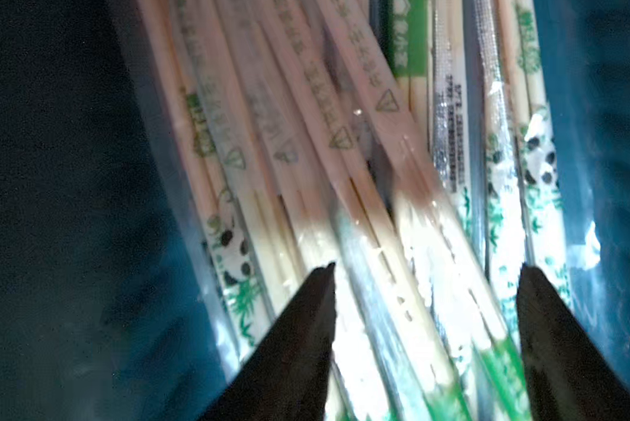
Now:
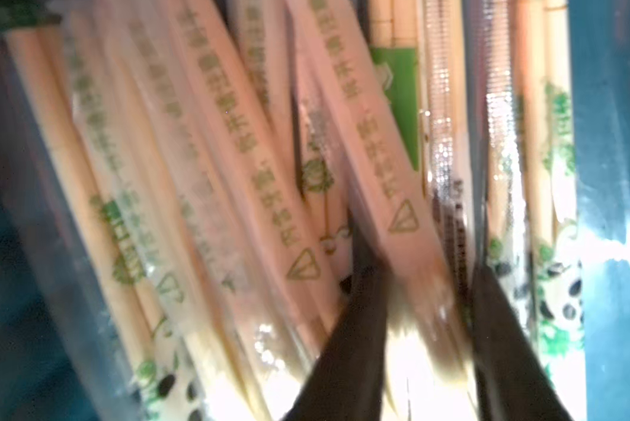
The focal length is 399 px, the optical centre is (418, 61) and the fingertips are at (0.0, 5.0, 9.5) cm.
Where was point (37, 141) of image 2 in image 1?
[146, 44]
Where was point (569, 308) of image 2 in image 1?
[547, 175]
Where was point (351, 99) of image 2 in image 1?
[342, 18]
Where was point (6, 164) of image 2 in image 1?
[132, 60]
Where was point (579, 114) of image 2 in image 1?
[540, 32]
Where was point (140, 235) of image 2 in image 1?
[215, 117]
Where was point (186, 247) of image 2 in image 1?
[249, 128]
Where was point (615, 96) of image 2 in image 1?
[561, 32]
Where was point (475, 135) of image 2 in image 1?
[468, 48]
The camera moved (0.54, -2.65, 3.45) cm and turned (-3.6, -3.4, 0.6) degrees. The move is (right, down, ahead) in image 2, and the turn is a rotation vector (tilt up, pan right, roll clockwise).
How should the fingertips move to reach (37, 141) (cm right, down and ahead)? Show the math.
Match in image 1: (146, 44)
Lens distortion: small
Corrected for the turn = (146, 44) rotated by (3.6, 3.4, -0.6) degrees = (178, 23)
Disparity in x = 178 − 37 = 141 px
Pixels from centre = 178 − 418 = -240 px
Depth = (focal length × move right − pixels from centre × move ahead) / disparity = (399 × 0.54 − (-240) × 3.45) / 141 = (215.46 − (-828)) / 141 = 1043.46 / 141 = 7.4 cm
Right of the camera = (x − centre x) × depth / focal length = (37 − 418) × 7.4 / 399 = -7.1 cm
Down from the camera = (y − centre y) × depth / focal length = (141 − 61) × 7.4 / 399 = 1.5 cm
Offset = (right, down, depth) − fingertips = (-7.1, 1.5, 7.4) − (0.0, 5.0, 9.5) = (-7.1, -3.5, -2.1) cm
If I closed now, would that point be between the fingertips? no
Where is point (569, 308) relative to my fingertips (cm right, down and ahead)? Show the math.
Match in image 1: (547, 175)
Lens distortion: small
Corrected for the turn = (547, 175) rotated by (3.6, 3.4, -0.6) degrees = (572, 149)
Disparity in y = 149 − 308 = -159 px
Pixels from centre = 149 − 61 = 88 px
Depth = (focal length × move down − pixels from centre × move ahead) / disparity = (399 × (-2.65) − 88 × 3.45) / (-159) = (-1057.35 − 303.6) / (-159) = -1360.95 / (-159) = 8.6 cm
Right of the camera ≈ 3.2 cm
Down from the camera ≈ 5.0 cm
Offset = (right, down, depth) − fingertips = (3.2, 5.0, 8.6) − (0.0, 5.0, 9.5) = (3.2, 0.0, -0.9) cm
If I closed now, would that point be between the fingertips? maybe
